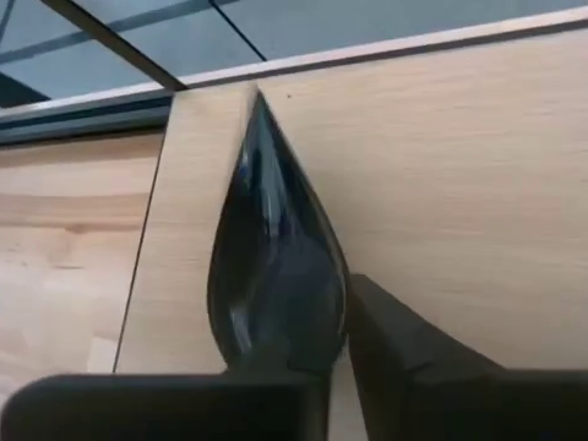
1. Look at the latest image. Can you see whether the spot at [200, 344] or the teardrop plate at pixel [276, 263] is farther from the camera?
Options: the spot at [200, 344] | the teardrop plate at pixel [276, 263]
the spot at [200, 344]
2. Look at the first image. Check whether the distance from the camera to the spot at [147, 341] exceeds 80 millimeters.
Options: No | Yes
Yes
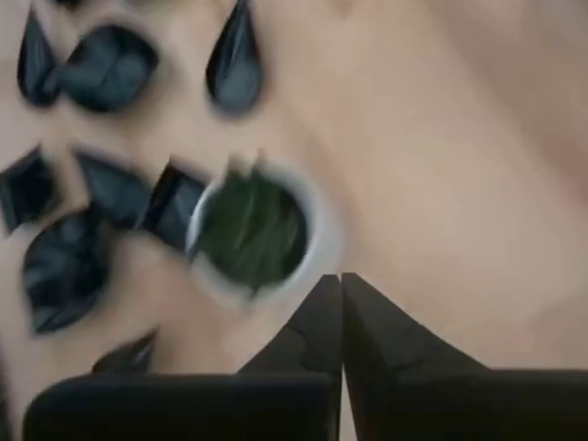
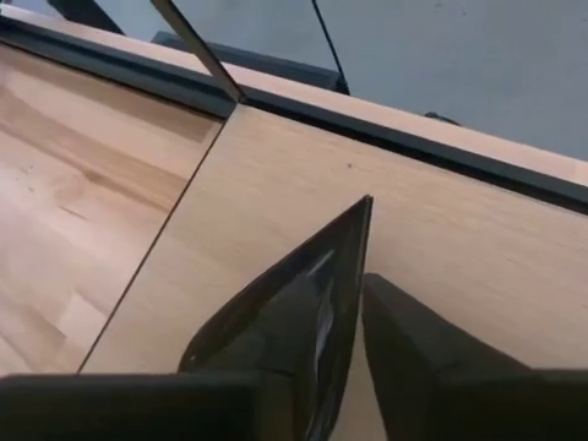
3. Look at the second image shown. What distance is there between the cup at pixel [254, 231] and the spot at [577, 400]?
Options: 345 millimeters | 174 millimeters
174 millimeters
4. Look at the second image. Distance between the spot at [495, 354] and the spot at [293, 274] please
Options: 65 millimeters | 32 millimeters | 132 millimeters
132 millimeters
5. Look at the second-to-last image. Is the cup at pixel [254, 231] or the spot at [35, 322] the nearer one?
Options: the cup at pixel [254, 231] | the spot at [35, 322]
the cup at pixel [254, 231]
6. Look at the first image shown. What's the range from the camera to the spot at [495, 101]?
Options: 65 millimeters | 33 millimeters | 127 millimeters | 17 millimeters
127 millimeters
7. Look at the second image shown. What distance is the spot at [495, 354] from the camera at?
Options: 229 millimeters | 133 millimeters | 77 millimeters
229 millimeters
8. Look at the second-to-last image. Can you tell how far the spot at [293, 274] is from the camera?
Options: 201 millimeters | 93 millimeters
201 millimeters
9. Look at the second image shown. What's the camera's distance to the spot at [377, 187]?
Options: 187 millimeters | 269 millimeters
269 millimeters
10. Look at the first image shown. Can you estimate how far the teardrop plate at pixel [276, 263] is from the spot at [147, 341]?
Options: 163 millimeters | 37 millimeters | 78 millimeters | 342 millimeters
78 millimeters
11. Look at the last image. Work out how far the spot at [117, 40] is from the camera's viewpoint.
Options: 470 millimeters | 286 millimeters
286 millimeters
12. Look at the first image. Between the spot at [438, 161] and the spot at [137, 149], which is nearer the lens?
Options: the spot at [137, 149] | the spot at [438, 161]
the spot at [438, 161]
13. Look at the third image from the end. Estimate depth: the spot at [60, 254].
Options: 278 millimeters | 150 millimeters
278 millimeters
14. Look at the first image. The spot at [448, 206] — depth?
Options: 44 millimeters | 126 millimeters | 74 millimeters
126 millimeters
